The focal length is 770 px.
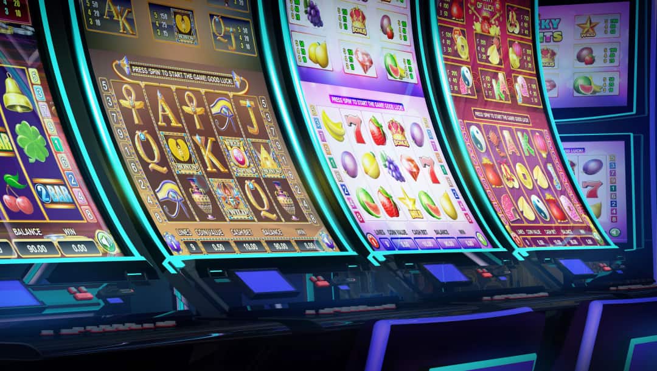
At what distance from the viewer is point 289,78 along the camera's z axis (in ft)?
10.2

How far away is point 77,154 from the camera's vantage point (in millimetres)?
2301

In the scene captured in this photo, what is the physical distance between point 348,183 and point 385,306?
0.87 meters

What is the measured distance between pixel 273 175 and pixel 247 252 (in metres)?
0.42

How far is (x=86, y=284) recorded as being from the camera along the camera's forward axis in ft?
6.67

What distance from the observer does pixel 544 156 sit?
13.5 ft

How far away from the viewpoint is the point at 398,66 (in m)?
3.65

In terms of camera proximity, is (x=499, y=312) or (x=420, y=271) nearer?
(x=499, y=312)

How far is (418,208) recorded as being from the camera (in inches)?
133

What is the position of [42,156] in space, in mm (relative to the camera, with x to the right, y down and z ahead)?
(-829, -84, 2227)

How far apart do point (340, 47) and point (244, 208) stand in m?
1.04

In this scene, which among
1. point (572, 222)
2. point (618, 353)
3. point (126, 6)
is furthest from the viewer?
point (572, 222)

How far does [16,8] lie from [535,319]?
1756 millimetres

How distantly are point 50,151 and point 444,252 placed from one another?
5.47ft

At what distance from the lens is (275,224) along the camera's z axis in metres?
2.77

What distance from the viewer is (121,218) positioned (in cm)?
231

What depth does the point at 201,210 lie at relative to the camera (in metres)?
2.60

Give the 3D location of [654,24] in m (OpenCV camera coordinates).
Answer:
(2.26, -1.11, 5.32)

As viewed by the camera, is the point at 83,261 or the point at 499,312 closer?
the point at 499,312

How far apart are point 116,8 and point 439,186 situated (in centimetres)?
165

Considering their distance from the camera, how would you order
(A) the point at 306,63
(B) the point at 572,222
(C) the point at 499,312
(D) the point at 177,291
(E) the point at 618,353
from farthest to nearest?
(B) the point at 572,222
(A) the point at 306,63
(D) the point at 177,291
(E) the point at 618,353
(C) the point at 499,312

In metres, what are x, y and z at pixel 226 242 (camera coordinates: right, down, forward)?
(-0.34, 0.19, 2.57)

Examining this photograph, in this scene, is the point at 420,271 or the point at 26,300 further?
the point at 420,271
